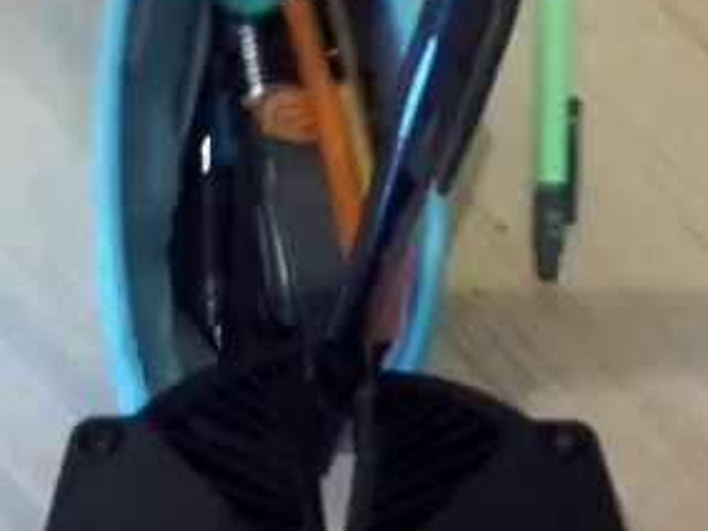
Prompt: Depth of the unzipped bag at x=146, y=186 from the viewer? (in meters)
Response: 0.259 m from the camera.

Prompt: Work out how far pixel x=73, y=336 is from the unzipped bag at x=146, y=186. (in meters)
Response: Approximately 0.091 m.

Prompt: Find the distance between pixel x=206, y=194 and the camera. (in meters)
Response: It's roughly 0.297 m from the lens.

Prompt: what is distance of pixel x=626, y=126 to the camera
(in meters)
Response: The depth is 0.332 m.

